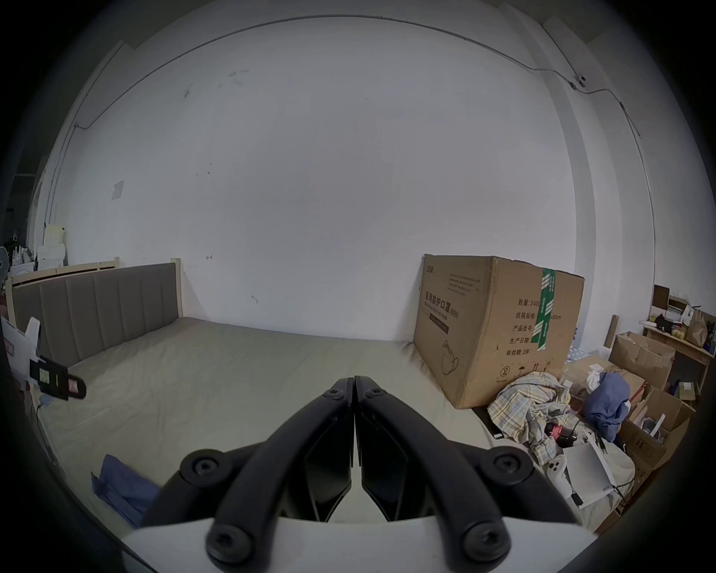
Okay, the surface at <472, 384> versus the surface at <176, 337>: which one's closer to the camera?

The surface at <472, 384>.

